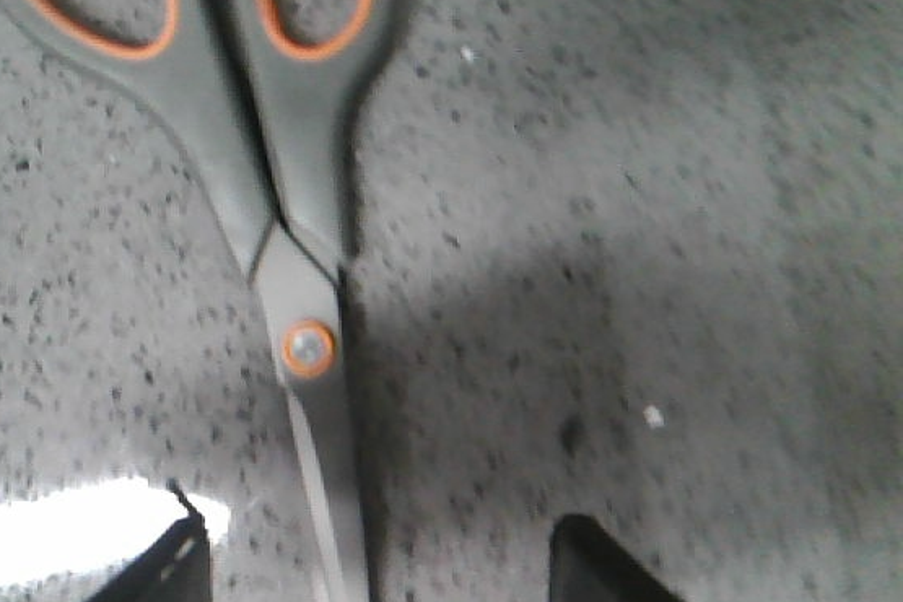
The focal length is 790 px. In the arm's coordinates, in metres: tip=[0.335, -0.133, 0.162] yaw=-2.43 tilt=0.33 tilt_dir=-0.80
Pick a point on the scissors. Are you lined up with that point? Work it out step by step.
Scissors: pixel (305, 347)
Spot straight below the gripper: (395, 495)
Error right in the image ≈ -0.017 m
Error up in the image ≈ 0.032 m
Image right, in the arm's axes = (cos(yaw), sin(yaw)) = (cos(-2.43), sin(-2.43)) = (-0.757, -0.653)
Image up, in the arm's axes = (-sin(yaw), cos(yaw)) = (0.653, -0.757)
Move = error right × image right + error up × image up = -0.017 × (-0.757, -0.653) + 0.032 × (0.653, -0.757) = (0.034, -0.013) m
Goal = tip + move = (0.335, -0.133) + (0.034, -0.013) = (0.369, -0.146) m
Length of the move = √(0.034² + (-0.013)²) = 0.036 m
Lined up (within 0.02 m)? 0.036 ≥ 0.02, so no
